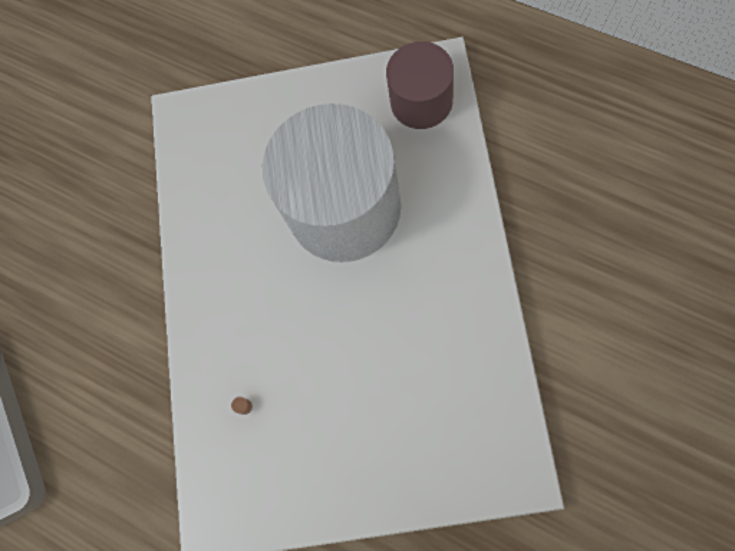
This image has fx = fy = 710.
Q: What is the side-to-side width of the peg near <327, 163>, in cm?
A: 4.7
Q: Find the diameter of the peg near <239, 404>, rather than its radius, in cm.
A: 0.6
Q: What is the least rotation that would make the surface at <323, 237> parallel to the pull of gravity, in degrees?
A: 0
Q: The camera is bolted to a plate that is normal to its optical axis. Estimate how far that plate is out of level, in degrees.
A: 17
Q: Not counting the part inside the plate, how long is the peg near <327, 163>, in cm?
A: 4.3
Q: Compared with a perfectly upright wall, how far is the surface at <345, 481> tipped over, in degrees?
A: 90
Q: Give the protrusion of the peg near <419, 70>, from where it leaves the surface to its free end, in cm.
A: 2.3
